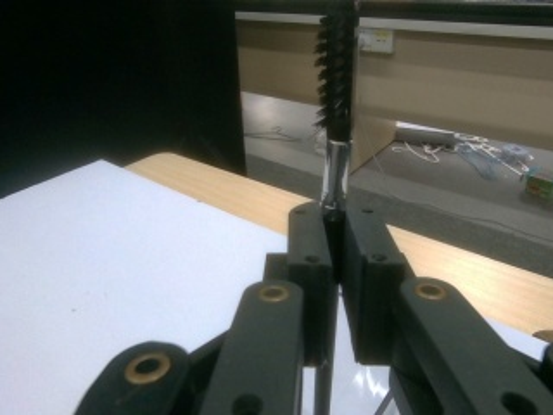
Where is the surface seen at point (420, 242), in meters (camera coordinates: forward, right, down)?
(0.356, 0.140, 0.034)

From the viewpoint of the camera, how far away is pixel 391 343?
0.078 m

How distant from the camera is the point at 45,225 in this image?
386 millimetres

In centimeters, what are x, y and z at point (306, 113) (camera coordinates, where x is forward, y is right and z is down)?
(256.7, 21.1, -64.5)

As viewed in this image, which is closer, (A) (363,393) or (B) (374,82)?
(A) (363,393)

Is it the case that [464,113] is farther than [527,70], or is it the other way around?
[464,113]

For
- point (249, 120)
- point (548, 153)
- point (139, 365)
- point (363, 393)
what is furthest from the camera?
point (249, 120)

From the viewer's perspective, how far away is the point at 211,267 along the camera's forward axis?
1.044 ft

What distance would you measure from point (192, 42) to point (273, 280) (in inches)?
52.30

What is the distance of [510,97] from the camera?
1.210m

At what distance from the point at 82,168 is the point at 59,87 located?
719mm

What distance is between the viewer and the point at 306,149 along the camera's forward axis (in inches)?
82.19

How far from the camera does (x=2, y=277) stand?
326 mm

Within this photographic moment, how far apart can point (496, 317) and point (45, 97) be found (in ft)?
3.789

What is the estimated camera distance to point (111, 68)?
1160mm

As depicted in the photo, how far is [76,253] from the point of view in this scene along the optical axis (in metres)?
0.347

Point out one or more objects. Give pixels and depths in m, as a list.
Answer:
- thin black bristle brush (336, 78): 0.088 m

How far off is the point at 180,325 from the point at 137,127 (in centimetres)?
115.3
